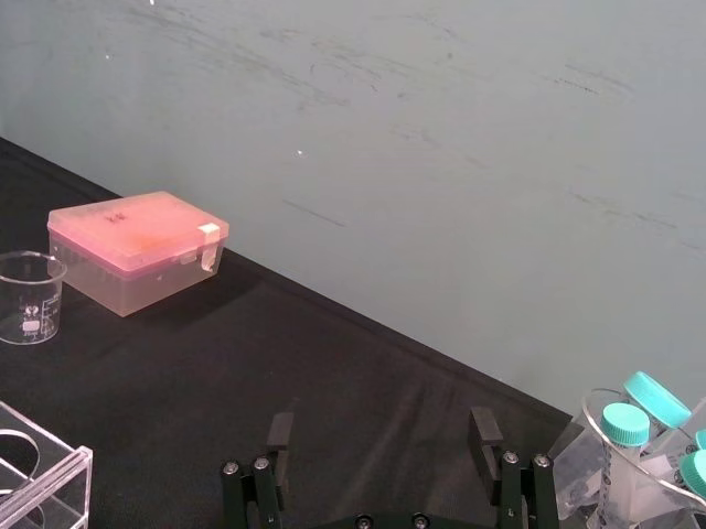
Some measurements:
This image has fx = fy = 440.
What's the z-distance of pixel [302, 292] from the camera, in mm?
445 mm
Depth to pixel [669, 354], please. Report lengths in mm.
620 mm
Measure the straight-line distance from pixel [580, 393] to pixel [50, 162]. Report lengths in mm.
815 mm
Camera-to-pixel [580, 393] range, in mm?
685 mm
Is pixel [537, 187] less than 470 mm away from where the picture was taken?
No
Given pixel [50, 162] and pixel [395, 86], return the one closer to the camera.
Pixel [50, 162]
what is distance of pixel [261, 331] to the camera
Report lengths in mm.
370 mm
